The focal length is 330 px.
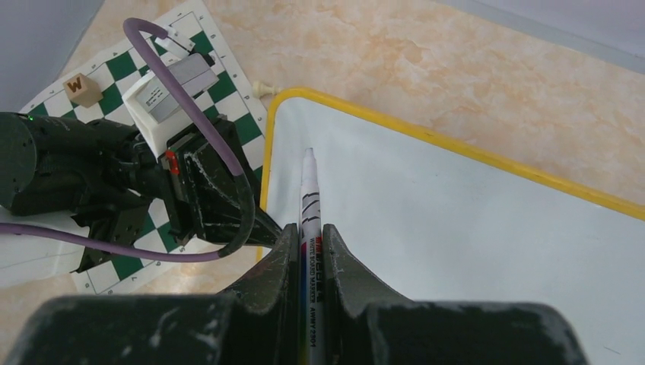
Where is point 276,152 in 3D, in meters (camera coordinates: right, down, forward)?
(-0.032, -0.023, 0.229)

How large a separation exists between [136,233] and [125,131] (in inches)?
4.06

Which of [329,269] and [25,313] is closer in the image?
[329,269]

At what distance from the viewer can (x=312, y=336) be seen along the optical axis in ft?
0.315

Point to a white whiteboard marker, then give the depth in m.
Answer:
[309,198], 0.145 m

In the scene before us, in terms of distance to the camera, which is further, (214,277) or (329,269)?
(214,277)

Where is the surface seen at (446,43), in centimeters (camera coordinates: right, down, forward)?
(16.3, -18.6, 43.1)

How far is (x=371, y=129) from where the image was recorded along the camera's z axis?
0.201 meters

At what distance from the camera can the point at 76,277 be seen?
435mm

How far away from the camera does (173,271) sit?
16.63 inches

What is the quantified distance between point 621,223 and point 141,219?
14.79 inches

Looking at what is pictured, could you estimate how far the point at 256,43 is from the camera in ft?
1.509

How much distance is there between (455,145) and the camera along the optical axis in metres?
0.193

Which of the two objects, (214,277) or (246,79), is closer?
(214,277)

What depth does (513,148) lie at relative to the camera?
40.1cm

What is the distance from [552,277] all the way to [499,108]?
0.246 meters

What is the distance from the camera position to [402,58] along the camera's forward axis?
434 mm

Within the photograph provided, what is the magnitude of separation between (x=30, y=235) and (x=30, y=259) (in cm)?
2.3
